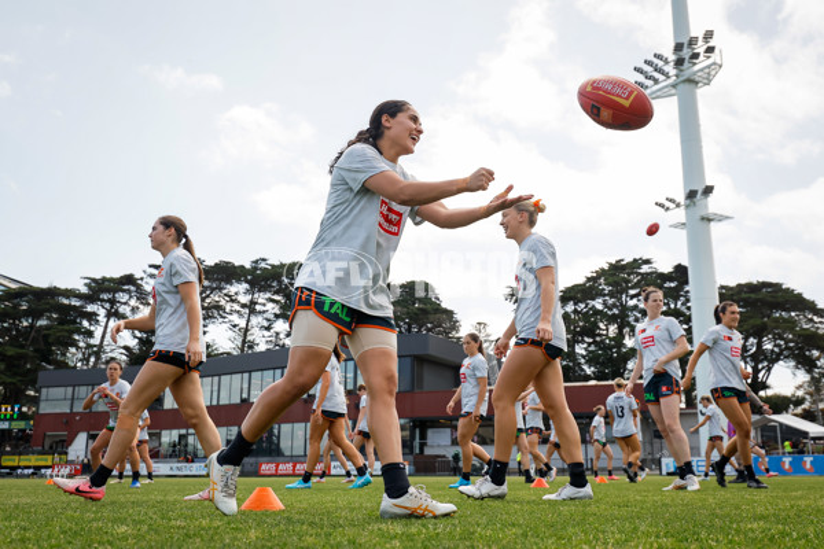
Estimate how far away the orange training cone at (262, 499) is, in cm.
464.5
